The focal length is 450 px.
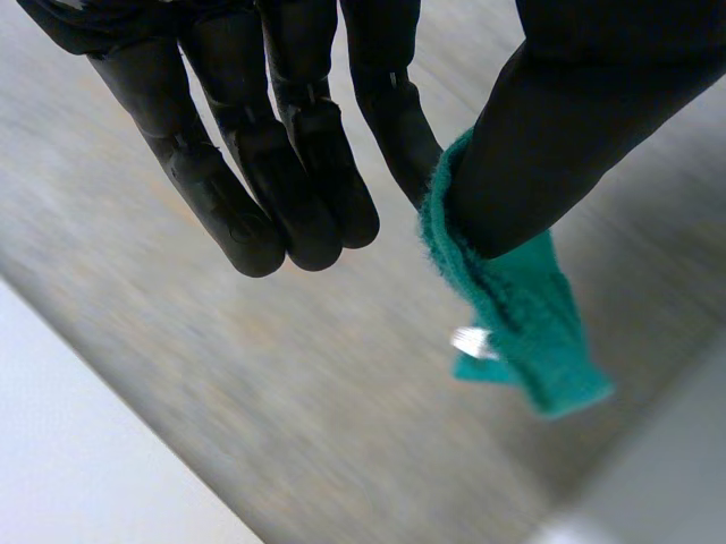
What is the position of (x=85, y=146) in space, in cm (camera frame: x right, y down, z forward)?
(-35.1, -16.3, 55.7)

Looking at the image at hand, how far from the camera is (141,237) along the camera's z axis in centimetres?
54.8

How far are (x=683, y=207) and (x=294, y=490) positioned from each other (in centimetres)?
57.7

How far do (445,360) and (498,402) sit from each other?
80 millimetres

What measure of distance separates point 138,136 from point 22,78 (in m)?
0.174

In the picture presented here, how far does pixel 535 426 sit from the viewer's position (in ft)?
1.717

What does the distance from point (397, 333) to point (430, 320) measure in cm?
4.3

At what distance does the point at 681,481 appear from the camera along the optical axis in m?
0.411

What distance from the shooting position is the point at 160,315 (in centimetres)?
54.2

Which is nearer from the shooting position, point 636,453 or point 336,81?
point 636,453

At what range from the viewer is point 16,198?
1.825ft

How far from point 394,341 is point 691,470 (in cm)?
31.3

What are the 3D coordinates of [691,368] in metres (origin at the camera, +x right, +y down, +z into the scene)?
(0.383, 0.109, 0.516)

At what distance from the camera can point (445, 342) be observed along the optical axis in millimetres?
532

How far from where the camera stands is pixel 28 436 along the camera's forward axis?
0.527 metres

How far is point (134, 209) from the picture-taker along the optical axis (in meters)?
0.550

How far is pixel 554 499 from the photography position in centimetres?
51.9

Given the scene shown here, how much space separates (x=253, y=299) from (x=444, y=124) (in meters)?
0.314

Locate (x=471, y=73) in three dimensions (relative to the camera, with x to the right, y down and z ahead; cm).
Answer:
(13.0, -24.7, 53.8)
